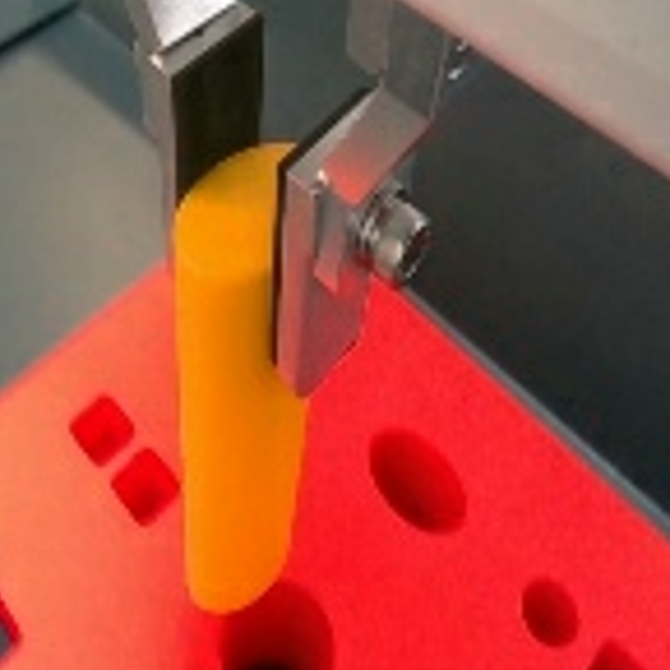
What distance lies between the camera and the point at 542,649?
229mm

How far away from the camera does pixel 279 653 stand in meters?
0.248

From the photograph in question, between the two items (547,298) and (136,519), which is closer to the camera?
(136,519)

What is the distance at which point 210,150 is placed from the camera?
14.7 cm

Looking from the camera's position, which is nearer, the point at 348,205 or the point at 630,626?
the point at 348,205

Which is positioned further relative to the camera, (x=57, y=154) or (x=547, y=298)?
(x=57, y=154)

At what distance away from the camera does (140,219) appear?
1.236 feet

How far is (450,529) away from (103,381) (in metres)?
0.133

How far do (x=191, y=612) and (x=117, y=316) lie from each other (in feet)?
0.330

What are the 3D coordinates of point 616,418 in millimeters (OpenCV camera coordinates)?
(118, 27, 323)

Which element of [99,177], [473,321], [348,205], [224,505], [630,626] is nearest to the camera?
[348,205]

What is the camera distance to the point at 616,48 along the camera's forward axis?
2.72 inches

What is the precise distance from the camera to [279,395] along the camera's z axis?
163 millimetres

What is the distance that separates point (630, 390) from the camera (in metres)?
0.314

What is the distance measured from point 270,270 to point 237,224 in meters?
0.010

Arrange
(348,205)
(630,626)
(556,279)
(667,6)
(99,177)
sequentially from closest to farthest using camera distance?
(667,6) < (348,205) < (630,626) < (556,279) < (99,177)

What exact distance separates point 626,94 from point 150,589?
0.189 meters

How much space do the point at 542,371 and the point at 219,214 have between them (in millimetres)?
228

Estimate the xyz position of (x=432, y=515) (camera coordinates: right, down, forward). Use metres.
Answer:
(0.036, 0.051, 0.276)

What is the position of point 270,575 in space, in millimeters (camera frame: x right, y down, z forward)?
(-19, 52, 206)

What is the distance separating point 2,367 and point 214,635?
16.6cm

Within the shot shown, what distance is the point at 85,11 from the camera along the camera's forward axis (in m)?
0.467

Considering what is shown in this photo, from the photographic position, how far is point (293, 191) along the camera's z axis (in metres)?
0.117
